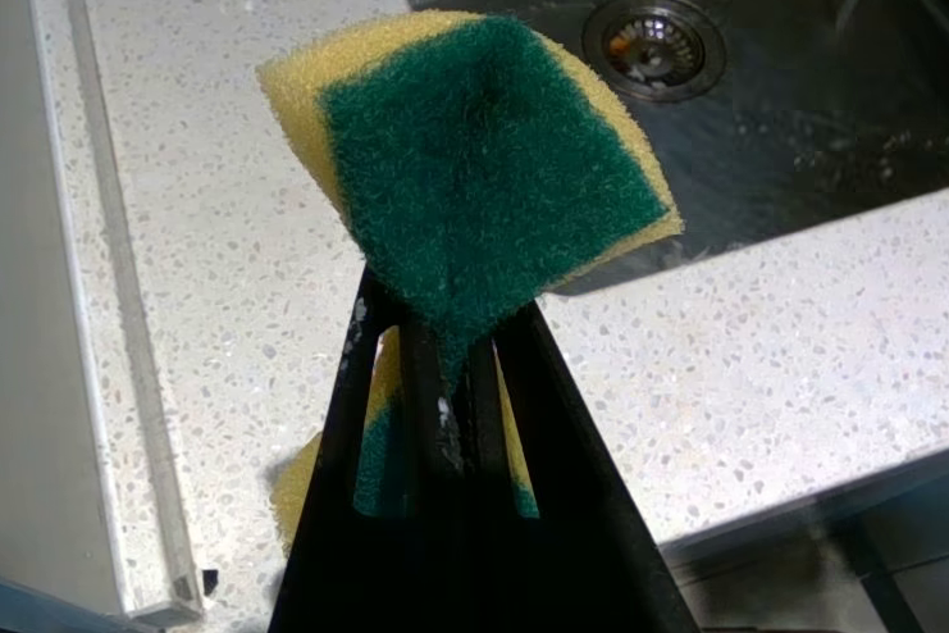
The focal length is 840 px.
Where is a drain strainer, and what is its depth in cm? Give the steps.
Pixel: (651, 39)
Edge pixels: (584, 46), (722, 46)
Span in pixels = 722 - 584 = 138 px
Physical span ~ 11.6 cm
Depth = focal length * physical span / span in pixels = 840 * 11.6 / 138 = 70.6 cm
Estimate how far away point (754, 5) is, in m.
0.712
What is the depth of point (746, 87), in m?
0.677
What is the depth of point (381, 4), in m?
0.376
